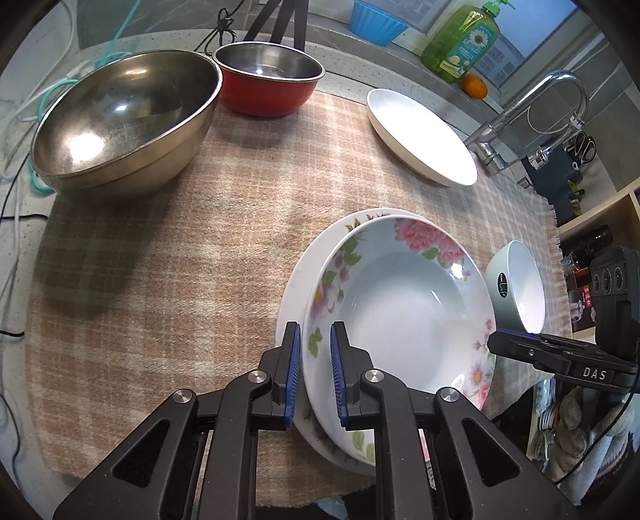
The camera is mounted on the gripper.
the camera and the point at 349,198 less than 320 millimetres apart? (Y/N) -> Y
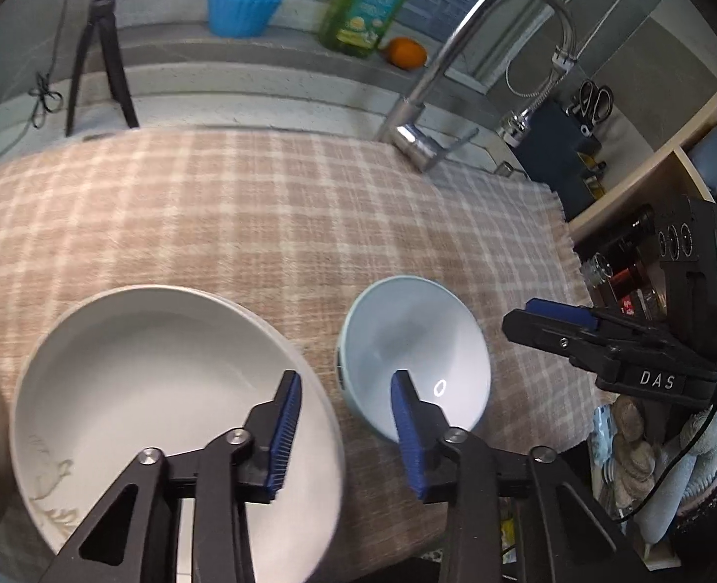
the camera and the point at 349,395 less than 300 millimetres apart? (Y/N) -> Y
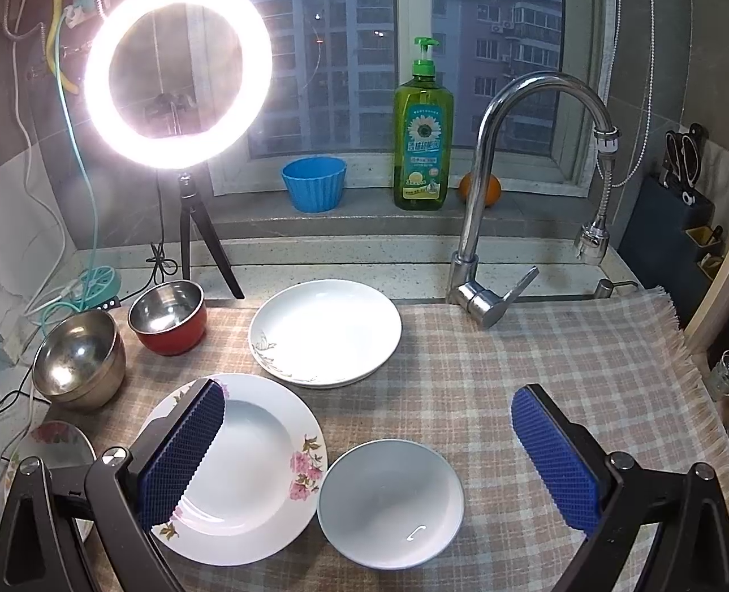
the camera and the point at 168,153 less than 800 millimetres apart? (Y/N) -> Y
